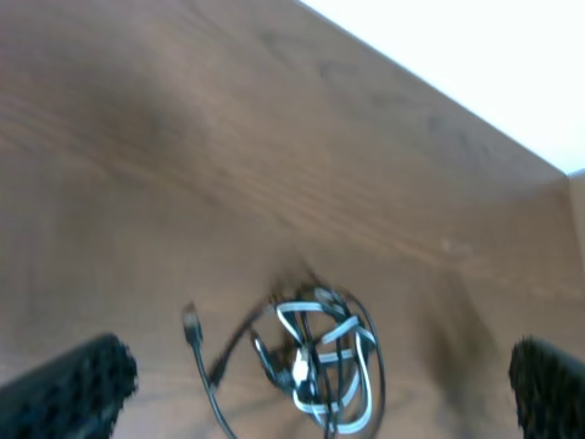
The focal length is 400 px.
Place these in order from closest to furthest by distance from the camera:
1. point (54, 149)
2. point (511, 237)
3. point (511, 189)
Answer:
point (54, 149) → point (511, 237) → point (511, 189)

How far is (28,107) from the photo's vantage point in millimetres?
357

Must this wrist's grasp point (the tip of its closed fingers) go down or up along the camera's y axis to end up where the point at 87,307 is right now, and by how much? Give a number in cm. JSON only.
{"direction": "down", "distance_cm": 3.9}

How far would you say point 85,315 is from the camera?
1.106 feet

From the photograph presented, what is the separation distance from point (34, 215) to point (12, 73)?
0.127 meters

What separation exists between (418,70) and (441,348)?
0.481 m

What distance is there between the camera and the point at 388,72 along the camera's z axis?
2.163ft

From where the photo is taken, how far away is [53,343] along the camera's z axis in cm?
32.1

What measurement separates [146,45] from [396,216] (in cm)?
38.4

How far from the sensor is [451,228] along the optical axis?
0.640m

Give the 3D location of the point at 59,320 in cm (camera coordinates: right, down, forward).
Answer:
(-18.4, 8.0, 32.7)

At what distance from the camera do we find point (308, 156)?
51.3cm

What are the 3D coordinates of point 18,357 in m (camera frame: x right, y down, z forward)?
(-0.202, 0.103, 0.308)

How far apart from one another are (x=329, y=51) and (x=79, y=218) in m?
0.419

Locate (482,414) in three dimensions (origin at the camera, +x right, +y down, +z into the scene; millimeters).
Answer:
(281, 288, 561)

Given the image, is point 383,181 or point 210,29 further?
point 383,181

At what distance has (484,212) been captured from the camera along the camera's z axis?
2.324 feet

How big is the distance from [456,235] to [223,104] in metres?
0.426

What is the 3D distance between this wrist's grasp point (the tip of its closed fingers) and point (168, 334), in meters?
0.304

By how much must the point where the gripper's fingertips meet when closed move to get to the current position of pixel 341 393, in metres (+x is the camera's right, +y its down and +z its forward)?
(0.050, 0.163, 0.349)

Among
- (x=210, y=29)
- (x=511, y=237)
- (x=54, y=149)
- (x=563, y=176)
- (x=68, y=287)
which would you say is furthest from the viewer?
(x=563, y=176)

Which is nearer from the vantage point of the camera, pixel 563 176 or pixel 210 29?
pixel 210 29

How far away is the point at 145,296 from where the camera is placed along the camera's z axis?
36.6 cm

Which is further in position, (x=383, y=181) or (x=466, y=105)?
(x=466, y=105)

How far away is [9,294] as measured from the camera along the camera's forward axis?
12.41 inches

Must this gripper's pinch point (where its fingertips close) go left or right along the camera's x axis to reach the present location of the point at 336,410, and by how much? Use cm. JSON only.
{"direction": "right", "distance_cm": 4.3}

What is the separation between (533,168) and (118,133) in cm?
87.4
